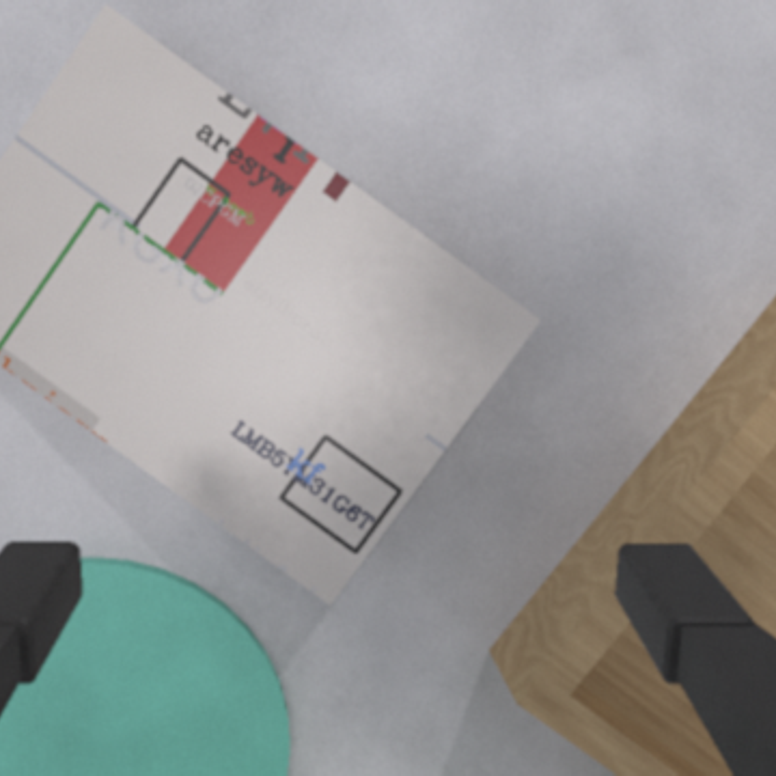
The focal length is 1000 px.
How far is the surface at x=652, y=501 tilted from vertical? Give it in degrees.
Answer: 0 deg
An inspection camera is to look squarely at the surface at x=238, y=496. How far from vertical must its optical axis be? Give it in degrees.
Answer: 10 deg
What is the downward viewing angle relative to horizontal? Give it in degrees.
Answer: 78 deg
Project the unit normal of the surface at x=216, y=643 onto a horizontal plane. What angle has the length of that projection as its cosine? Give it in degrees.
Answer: 90 deg
